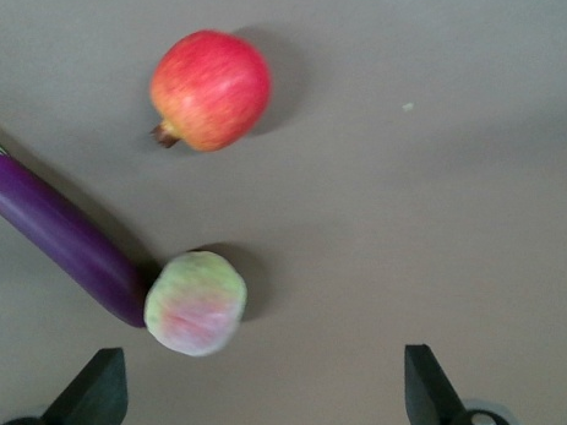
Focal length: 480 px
Query: Do you see an eggplant anywhere? (yes/no)
Result: yes
Query: So how far away from us is the surface at (306,108) in this picture?
Result: It's about 34.6 centimetres away.
Query: Estimate the camera's range to the surface at (359,355).
Result: 42.1 centimetres.
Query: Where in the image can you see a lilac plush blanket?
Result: I don't see the lilac plush blanket anywhere in the frame.
